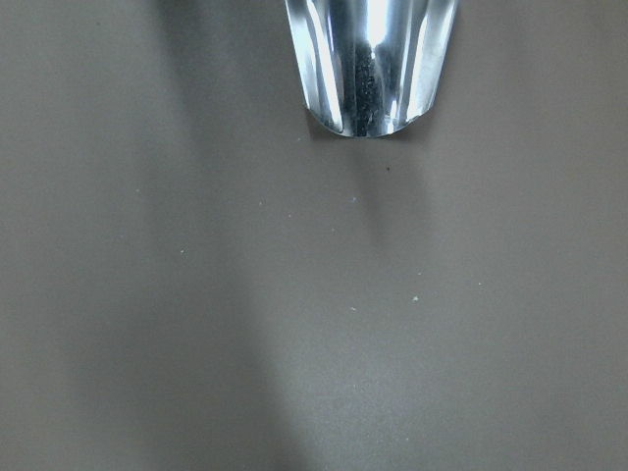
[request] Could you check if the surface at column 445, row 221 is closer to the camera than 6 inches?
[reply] nope
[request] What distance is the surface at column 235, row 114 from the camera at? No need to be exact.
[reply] 11 inches
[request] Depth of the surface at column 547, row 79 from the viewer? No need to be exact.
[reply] 11 inches
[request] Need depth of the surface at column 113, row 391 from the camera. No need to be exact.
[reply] 11 inches
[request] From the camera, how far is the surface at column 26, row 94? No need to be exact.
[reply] 10 inches
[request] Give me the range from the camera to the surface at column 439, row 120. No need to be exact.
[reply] 11 inches
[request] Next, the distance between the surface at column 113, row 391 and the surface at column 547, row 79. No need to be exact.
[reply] 13 inches
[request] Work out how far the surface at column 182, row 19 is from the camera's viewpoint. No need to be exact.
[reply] 10 inches
